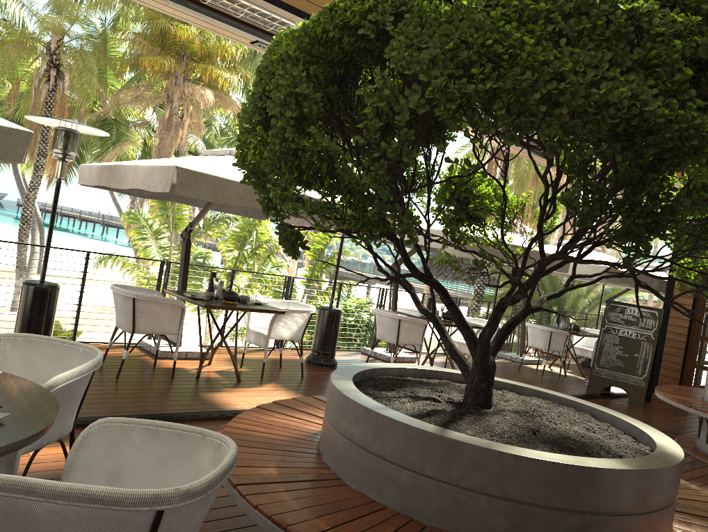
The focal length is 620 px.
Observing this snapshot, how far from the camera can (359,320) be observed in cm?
1511

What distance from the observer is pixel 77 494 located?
5.01 ft

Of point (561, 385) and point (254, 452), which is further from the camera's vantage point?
point (561, 385)

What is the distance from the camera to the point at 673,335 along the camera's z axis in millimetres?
9859

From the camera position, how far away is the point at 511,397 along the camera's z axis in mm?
3203

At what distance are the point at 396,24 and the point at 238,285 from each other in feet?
42.0

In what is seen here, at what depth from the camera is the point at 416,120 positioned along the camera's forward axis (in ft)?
11.3

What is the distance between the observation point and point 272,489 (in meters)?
2.34

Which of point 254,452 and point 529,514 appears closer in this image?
point 529,514

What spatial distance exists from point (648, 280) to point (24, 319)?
892 centimetres

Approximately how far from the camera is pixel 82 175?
634 centimetres

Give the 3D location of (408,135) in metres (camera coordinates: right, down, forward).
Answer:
(0.15, -0.37, 1.74)

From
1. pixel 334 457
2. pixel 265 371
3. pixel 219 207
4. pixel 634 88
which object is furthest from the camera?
pixel 219 207

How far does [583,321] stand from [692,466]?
11141mm

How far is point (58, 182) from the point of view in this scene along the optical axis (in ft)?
18.0

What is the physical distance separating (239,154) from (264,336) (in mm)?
4013

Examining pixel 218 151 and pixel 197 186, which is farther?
pixel 218 151

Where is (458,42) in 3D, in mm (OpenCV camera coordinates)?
(288, -615, 1684)

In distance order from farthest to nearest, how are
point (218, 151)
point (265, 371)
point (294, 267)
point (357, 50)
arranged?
point (294, 267) → point (265, 371) → point (218, 151) → point (357, 50)

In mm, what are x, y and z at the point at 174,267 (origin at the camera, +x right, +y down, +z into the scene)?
(-3826, 21, 13126)

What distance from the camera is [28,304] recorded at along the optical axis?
5367 millimetres

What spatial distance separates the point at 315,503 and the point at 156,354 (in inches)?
167

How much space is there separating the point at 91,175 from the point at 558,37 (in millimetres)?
5205
